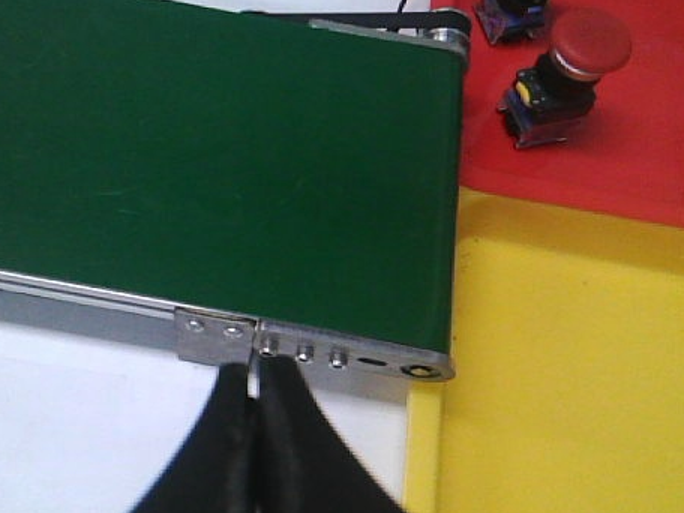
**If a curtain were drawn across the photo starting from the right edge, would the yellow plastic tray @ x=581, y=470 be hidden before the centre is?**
Yes.

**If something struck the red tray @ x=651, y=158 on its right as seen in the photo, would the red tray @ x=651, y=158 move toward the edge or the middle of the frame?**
The middle.

